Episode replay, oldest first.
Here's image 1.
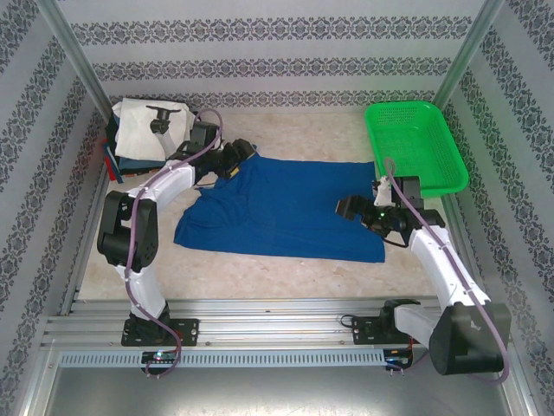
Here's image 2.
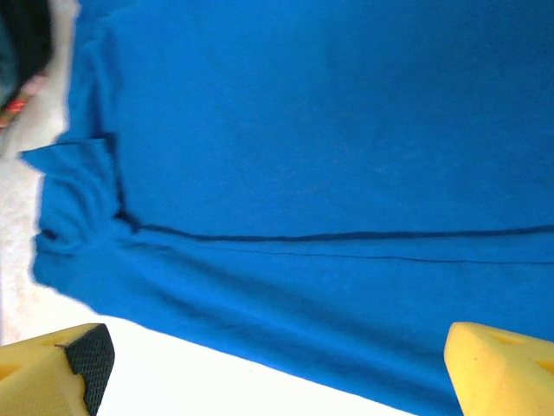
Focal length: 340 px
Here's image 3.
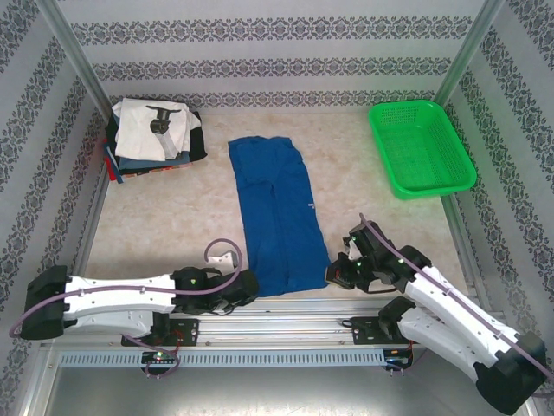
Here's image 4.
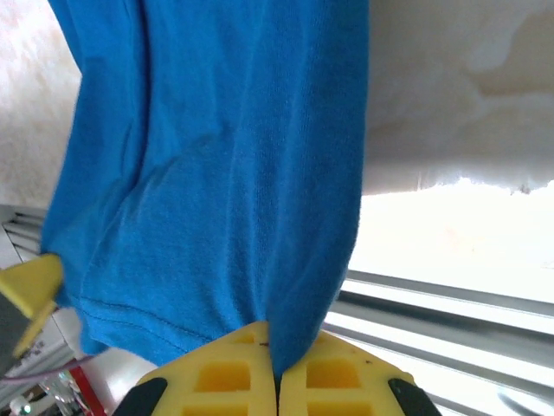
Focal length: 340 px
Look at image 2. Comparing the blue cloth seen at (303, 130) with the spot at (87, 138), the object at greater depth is the spot at (87, 138).
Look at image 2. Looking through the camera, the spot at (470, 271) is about 18 centimeters away.
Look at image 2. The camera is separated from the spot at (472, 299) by 17 centimeters.
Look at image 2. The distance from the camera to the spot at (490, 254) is 17 centimeters.
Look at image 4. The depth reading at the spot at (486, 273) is 14 centimeters.
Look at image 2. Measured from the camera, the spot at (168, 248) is 32 centimeters away.
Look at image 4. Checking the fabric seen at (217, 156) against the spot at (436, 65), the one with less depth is the spot at (436, 65).
